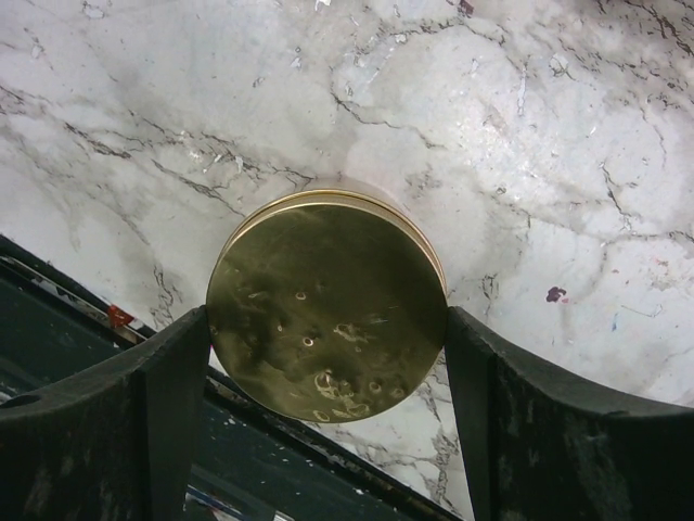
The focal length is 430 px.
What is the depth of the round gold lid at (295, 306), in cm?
14.2
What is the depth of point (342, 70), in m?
0.18
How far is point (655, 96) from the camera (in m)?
0.18
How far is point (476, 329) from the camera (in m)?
0.12
